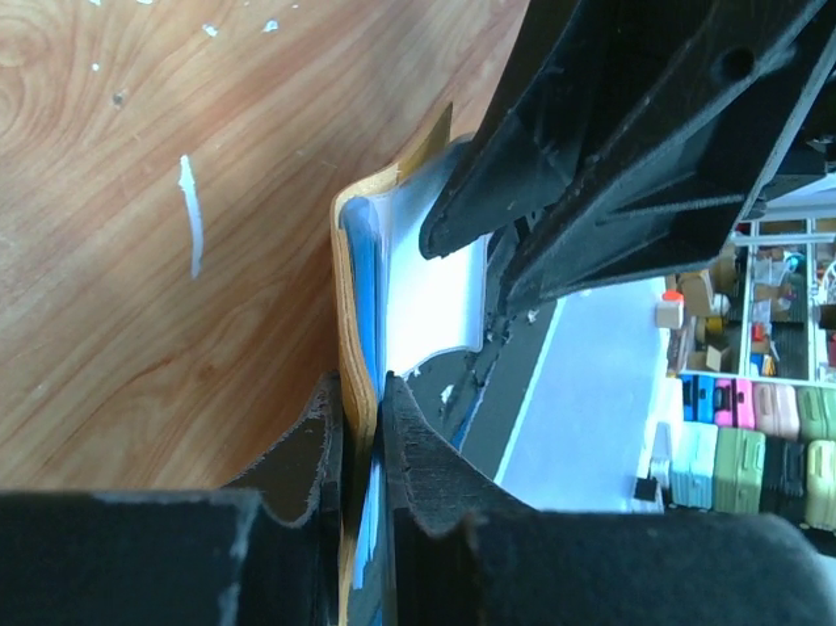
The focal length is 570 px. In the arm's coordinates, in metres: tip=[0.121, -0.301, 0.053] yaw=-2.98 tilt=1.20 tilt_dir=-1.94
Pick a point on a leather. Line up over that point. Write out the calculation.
Leather: at (386, 177)
Where the gripper would land: (244, 377)
Offset right in the image ~ 0.014 m
Offset up in the image ~ 0.060 m
Image right, in the arm's axes = (cos(yaw), sin(yaw)) = (cos(-2.98), sin(-2.98)) = (-0.987, -0.161)
Image up, in the arm's axes = (-sin(yaw), cos(yaw)) = (0.161, -0.987)
Move = offset right * image right + offset up * image up = 0.014 * (-0.987, -0.161) + 0.060 * (0.161, -0.987) = (-0.004, -0.061) m
Target = tip + move = (0.121, -0.301) + (-0.004, -0.061) = (0.117, -0.362) m
Length of the move = sqrt((-0.004)**2 + (-0.061)**2) = 0.061 m
Lined up before moving (within 0.02 m)? 0.061 >= 0.02, so no
